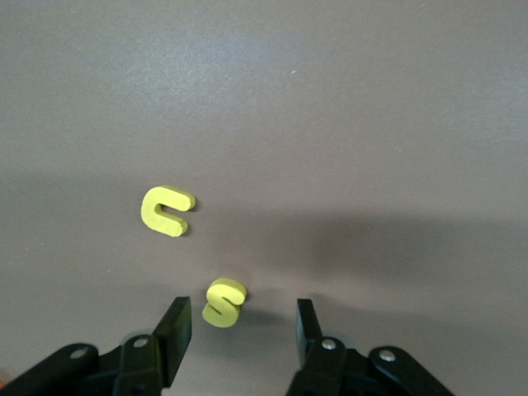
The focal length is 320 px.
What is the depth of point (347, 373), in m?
0.104
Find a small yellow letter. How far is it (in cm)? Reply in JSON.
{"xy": [226, 293], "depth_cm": 16.7}
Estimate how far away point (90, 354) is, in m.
0.105
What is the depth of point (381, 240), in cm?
16.4
